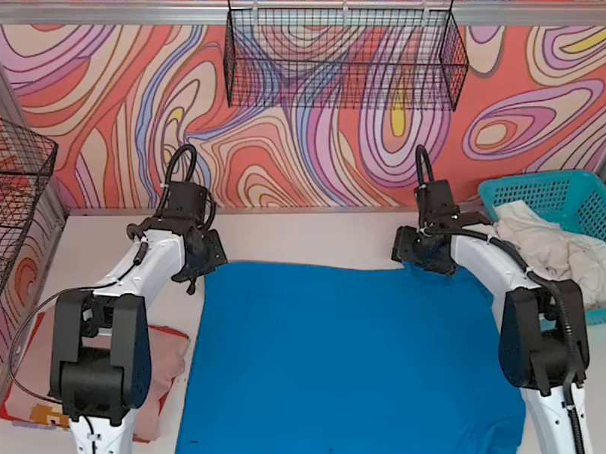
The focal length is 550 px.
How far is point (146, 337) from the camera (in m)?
0.621
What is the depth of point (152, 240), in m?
0.739
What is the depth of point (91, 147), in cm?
115.0
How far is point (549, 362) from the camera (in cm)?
68.0
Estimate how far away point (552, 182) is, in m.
1.186
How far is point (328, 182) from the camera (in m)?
1.240
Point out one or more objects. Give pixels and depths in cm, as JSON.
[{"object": "blue t shirt", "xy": [395, 387], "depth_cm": 96.3}, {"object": "aluminium corner frame post", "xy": [10, 93], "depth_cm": 103.0}, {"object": "aluminium horizontal frame bar", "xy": [225, 13], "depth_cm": 89.3}]
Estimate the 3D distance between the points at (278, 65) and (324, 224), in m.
0.388
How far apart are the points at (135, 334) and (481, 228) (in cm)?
53.0
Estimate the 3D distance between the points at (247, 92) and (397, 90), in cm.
28.9
